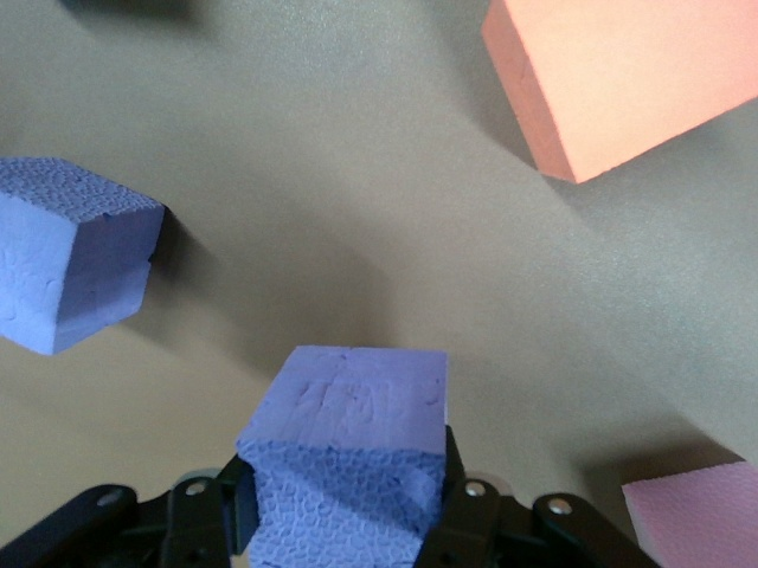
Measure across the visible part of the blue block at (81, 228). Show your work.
Real span ≈ 8.0 cm
Endpoints: (81, 168), (81, 340)
Span in pixels = 340 - 168 = 172 px
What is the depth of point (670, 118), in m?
0.13
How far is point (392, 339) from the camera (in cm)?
22.5
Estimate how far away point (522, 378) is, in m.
0.22
